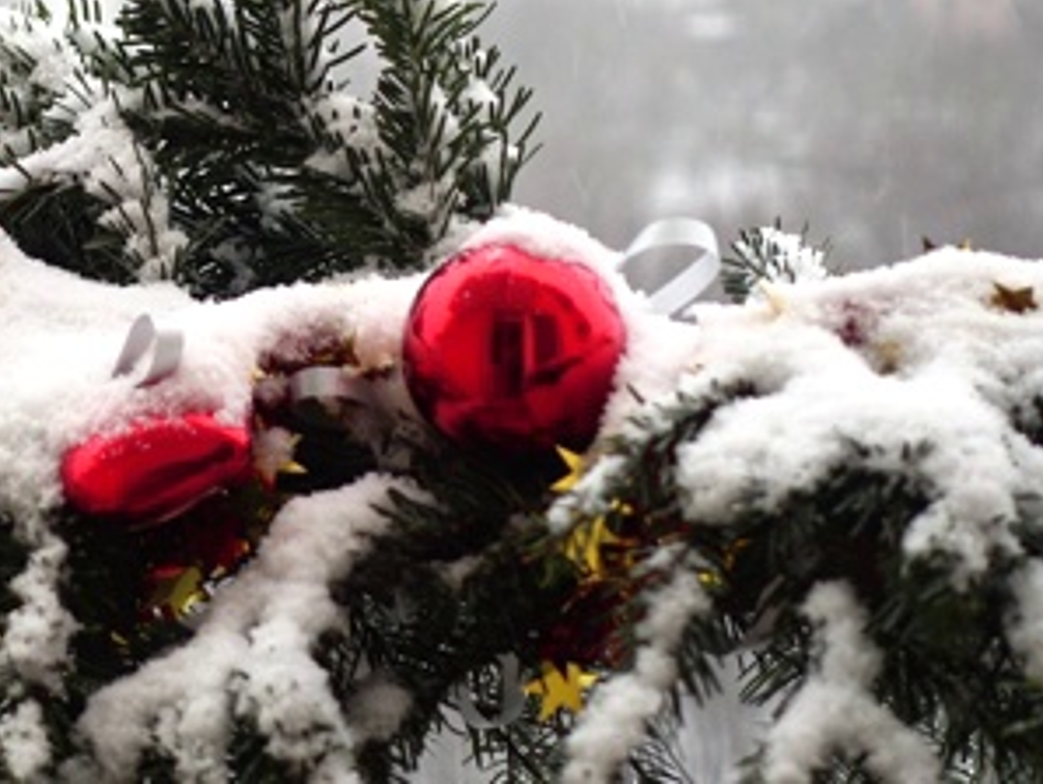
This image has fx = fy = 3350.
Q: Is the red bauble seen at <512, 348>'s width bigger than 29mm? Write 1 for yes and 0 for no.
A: 1
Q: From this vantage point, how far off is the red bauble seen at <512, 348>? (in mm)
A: 878mm
